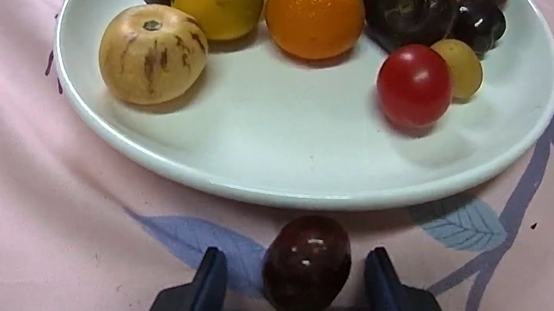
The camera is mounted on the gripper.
Asked which side of the dark plum the striped yellow melon-like fruit at 153,63 is on, which answer would be a lie, right or left?
Right
If the striped yellow melon-like fruit at 153,63 got shoved toward the small red tomato at 414,85, would it move to the right from the camera's view?
Yes
If someone viewed this photo upside down, would the small red tomato at 414,85 look lower than the dark plum to them?
Yes
Using pixel coordinates with the origin at the top-left corner, does the dark plum have a larger x value than the small red tomato at 414,85?
No
